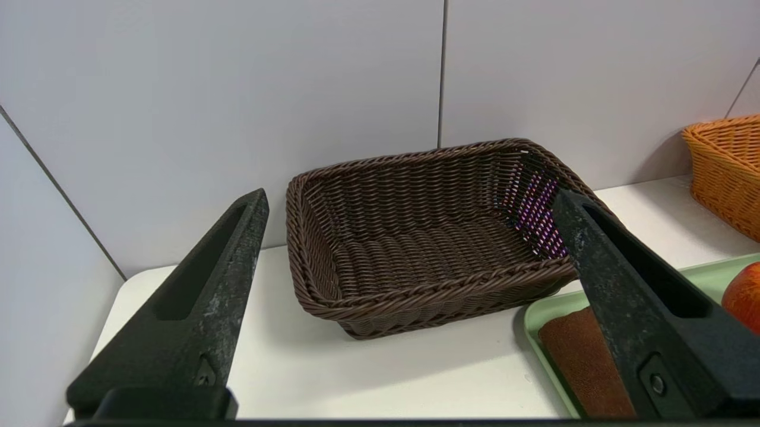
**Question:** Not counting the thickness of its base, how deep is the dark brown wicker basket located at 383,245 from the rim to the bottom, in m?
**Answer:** 0.095

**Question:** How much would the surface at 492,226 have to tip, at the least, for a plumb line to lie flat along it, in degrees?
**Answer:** 87

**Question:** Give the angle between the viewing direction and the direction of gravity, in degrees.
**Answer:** 51

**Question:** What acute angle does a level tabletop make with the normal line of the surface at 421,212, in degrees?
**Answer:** 10

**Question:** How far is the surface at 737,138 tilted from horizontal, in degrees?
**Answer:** 71

